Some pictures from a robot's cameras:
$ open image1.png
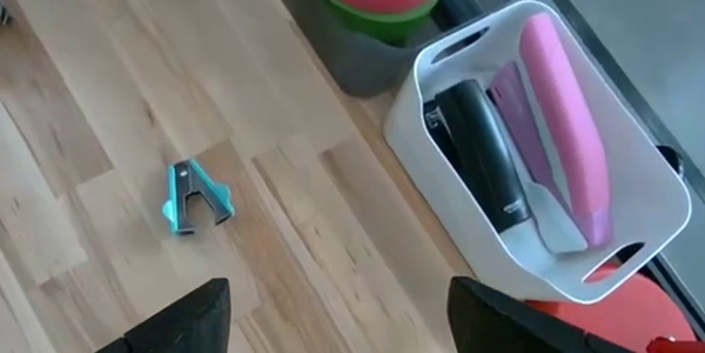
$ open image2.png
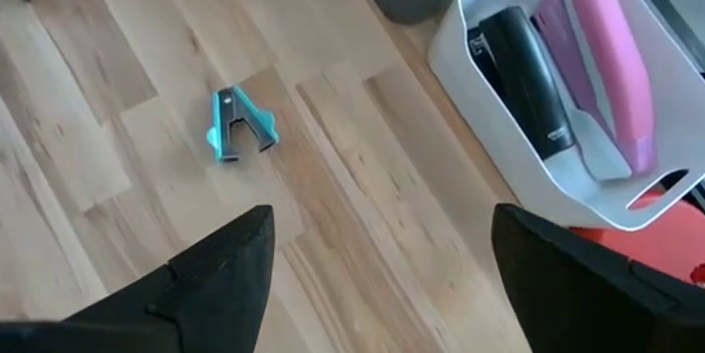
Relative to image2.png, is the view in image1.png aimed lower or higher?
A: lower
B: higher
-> B
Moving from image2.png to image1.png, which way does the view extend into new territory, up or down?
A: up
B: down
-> A
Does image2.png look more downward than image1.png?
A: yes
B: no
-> A
